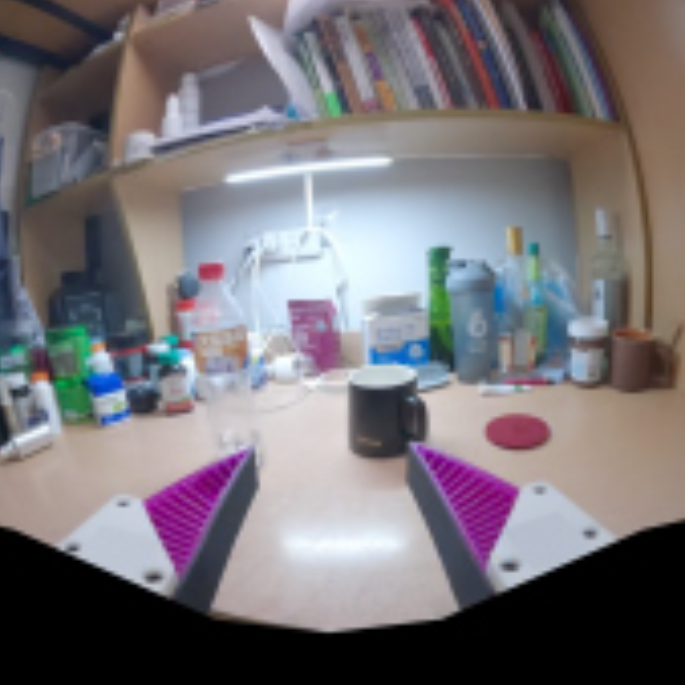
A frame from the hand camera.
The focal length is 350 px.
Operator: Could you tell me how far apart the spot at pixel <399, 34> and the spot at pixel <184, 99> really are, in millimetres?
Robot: Around 485 millimetres.
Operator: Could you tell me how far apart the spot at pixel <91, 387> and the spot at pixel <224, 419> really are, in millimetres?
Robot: Around 325 millimetres.
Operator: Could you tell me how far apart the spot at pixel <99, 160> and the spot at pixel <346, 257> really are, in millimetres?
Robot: Around 677 millimetres.
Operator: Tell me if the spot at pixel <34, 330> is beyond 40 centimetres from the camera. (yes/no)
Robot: yes
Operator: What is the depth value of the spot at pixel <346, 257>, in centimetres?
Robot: About 89.3 centimetres.
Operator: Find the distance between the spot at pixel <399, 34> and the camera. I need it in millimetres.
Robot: Estimated at 451 millimetres.
